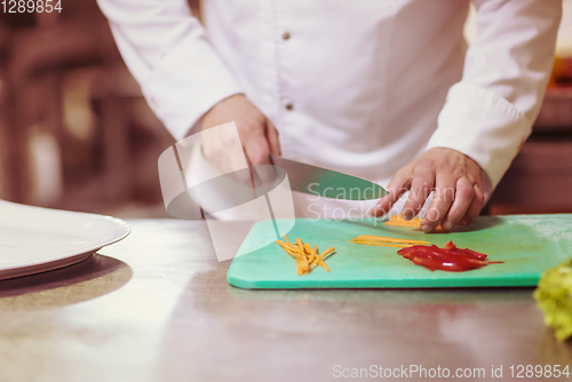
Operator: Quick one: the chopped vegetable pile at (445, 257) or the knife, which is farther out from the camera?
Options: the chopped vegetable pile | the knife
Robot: the knife
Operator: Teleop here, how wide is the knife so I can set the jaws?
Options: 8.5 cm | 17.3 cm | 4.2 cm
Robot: 4.2 cm
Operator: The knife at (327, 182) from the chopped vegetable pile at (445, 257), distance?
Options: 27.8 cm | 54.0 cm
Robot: 27.8 cm
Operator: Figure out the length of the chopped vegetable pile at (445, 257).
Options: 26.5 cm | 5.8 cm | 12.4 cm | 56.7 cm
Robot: 12.4 cm
